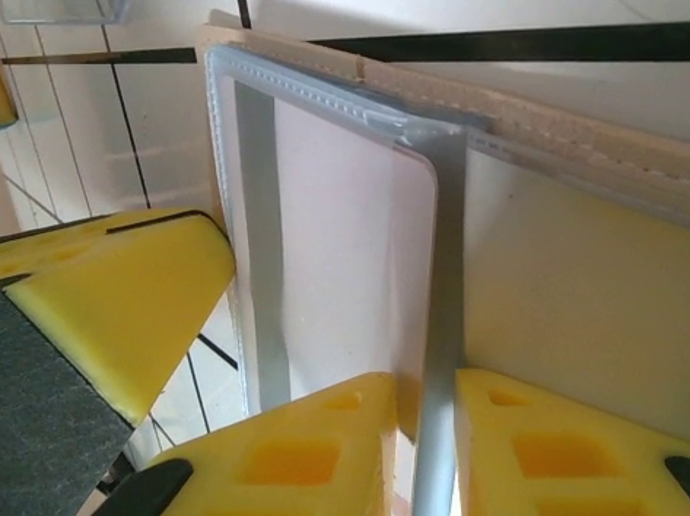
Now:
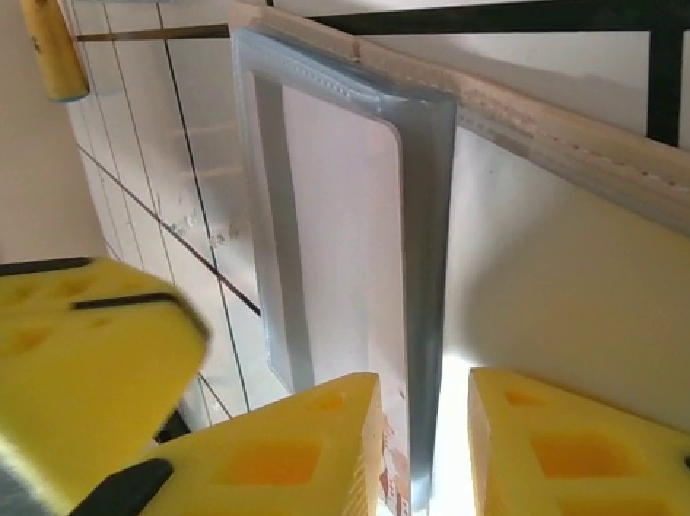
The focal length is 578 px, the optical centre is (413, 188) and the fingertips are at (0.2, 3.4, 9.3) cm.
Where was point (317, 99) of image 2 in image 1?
[317, 118]
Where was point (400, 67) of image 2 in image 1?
[416, 87]
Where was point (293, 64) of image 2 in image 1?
[290, 84]
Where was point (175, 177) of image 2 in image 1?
[123, 203]
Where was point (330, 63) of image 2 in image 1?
[334, 83]
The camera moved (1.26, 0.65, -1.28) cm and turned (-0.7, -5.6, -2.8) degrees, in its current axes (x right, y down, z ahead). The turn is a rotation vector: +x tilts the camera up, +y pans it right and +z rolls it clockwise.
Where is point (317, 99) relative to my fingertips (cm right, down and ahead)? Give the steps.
Match in image 1: (317, 118)
Lens distortion: small
Corrected for the turn = (317, 118) rotated by (0.7, 5.6, 2.8) degrees = (378, 108)
Parallax in x = 378 − 317 = 61 px
Pixels from centre = 378 − 413 = -35 px
Depth = (focal length × move right − pixels from centre × move ahead) ÷ parallax = (578 × 1.26 − (-35) × (-1.28)) ÷ 61 = (728.28 − 44.8) ÷ 61 = 683.48 ÷ 61 = 11.2 cm
Right of the camera = (x − centre x) × depth ÷ focal length = (317 − 413) × 11.2 ÷ 578 = -1.9 cm
Down from the camera = (y − centre y) × depth ÷ focal length = (99 − 188) × 11.2 ÷ 578 = -1.7 cm
From the fingertips = (right, down, depth) − fingertips = (-1.9, -1.7, 11.2) − (0.2, 3.4, 9.3) = (-2.1, -5.1, 1.9) cm
Between the fingers? no
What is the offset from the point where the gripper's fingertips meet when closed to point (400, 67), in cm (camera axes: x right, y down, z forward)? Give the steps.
Match in image 1: (416, 87)
Lens distortion: small
Corrected for the turn = (416, 87) rotated by (0.7, 5.6, 2.8) degrees = (478, 81)
Parallax in x = 478 − 400 = 78 px
Pixels from centre = 478 − 413 = 65 px
Depth = (focal length × move right − pixels from centre × move ahead) ÷ parallax = (578 × 1.26 − 65 × (-1.28)) ÷ 78 = (728.28 − (-83.2)) ÷ 78 = 811.48 ÷ 78 = 10.4 cm
Right of the camera = (x − centre x) × depth ÷ focal length = (400 − 413) × 10.4 ÷ 578 = -0.2 cm
Down from the camera = (y − centre y) × depth ÷ focal length = (67 − 188) × 10.4 ÷ 578 = -2.2 cm
From the fingertips = (right, down, depth) − fingertips = (-0.2, -2.2, 10.4) − (0.2, 3.4, 9.3) = (-0.4, -5.6, 1.1) cm
Between the fingers? no
